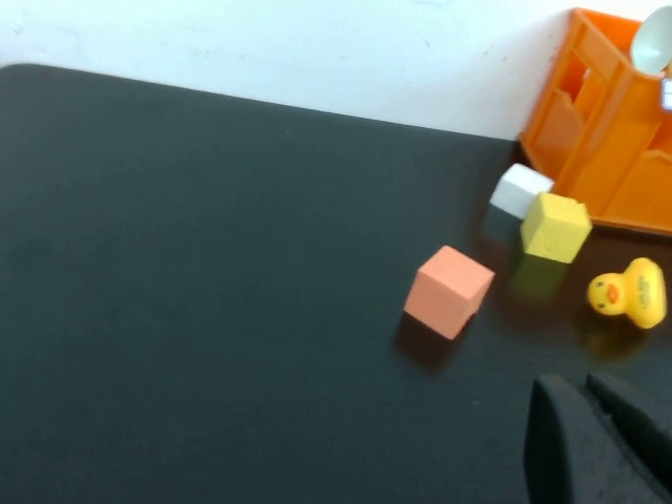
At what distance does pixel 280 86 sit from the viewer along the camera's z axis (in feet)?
1.98

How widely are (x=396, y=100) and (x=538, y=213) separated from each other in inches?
7.82

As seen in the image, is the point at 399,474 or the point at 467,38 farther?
the point at 467,38

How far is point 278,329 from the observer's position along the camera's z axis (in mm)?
384

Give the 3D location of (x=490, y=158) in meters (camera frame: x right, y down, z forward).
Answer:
(0.156, -0.101, 0.627)

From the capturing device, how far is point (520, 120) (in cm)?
65.4

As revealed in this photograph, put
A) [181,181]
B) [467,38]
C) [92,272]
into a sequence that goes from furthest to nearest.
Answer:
[467,38] > [181,181] > [92,272]

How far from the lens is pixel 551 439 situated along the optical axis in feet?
0.32

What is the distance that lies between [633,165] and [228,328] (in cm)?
36.0

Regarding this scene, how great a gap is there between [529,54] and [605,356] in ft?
1.03

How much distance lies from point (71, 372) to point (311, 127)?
33.9 centimetres

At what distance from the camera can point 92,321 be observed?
35.7 centimetres

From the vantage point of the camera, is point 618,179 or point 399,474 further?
point 618,179

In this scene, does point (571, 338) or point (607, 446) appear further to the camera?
point (571, 338)

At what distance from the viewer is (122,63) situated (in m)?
0.57

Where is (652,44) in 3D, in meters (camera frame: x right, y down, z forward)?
(0.263, -0.178, 0.525)

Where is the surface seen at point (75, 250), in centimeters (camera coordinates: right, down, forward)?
(-16.0, -0.6, 39.8)

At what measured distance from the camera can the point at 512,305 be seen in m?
0.45

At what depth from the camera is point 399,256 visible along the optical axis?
0.47 metres

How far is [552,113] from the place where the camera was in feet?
1.97

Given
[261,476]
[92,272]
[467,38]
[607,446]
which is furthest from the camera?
[467,38]

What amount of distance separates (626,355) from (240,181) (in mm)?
307

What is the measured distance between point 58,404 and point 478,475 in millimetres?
216
